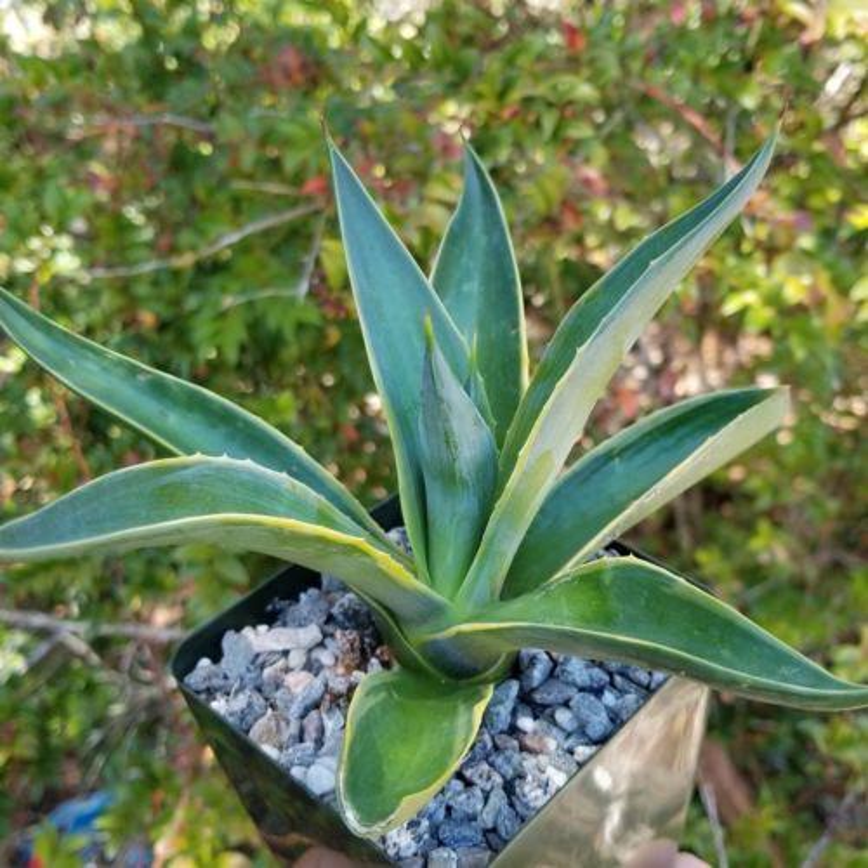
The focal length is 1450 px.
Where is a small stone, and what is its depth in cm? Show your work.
Pixel: (287, 639)
Opposite edges: (250, 643), (322, 634)
Size in the image = sqrt((322 - 250)^2 + (643 - 634)^2) = 73 px
Physical size: about 1.6 cm
Depth = focal length * physical size / size in the image = 1450 * 1.6 / 73 = 31.8 cm
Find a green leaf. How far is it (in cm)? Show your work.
Pixel: (592, 370)
Opposite edges: (460, 599), (773, 138)
Size in the image = sqrt((773 - 460)^2 + (599 - 138)^2) = 557 px
Physical size: about 10.8 cm
Depth = focal length * physical size / size in the image = 1450 * 10.8 / 557 = 28.1 cm
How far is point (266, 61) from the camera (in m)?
0.481
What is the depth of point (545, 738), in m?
0.304
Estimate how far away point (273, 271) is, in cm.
45.8
